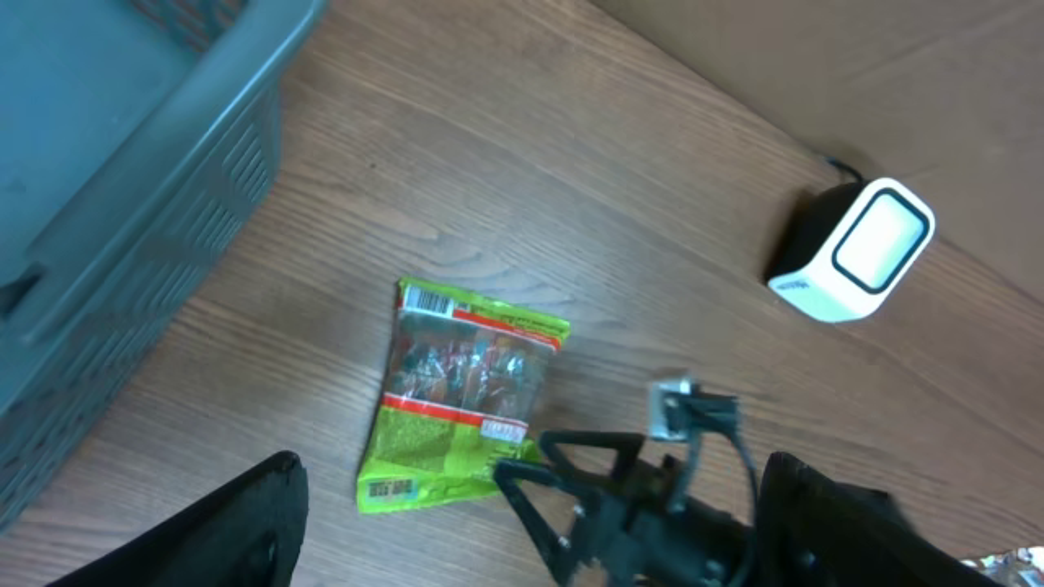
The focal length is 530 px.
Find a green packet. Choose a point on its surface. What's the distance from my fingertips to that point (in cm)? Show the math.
Where the fingertips would meet: pixel (518, 482), depth: about 9.5 cm
Green packet: pixel (477, 344), depth: about 40.6 cm
Forward = object depth - fingertip depth = 40.6 - 9.5 = 31.1 cm
Right of the fingertips: about -3.5 cm
Down from the fingertips: about 0.4 cm
Distance = sqrt(forward^2 + right^2 + down^2) = sqrt(31.1^2 + (-3.5)^2 + 0.4^2) = 31.3 cm
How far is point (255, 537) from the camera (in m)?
0.08
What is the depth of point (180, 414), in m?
0.38
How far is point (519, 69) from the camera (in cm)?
46.3
